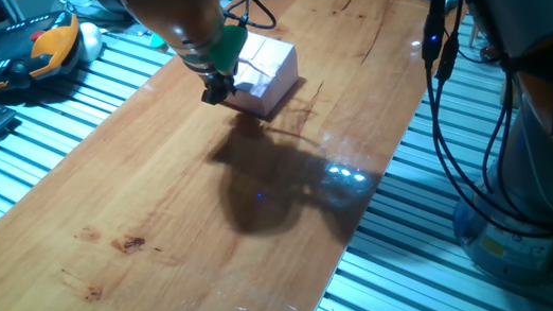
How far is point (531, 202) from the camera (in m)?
0.66
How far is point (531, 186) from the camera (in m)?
0.66
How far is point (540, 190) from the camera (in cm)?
65.6
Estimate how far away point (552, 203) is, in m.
0.65
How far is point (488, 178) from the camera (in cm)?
71.9
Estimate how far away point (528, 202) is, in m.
0.67
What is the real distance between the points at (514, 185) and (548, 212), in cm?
5.6
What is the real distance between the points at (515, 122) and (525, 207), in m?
0.12
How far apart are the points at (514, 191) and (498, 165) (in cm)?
4.4
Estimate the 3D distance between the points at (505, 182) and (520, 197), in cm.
2.9
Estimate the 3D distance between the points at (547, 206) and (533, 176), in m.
0.04
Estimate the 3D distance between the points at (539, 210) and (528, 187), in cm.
3.6
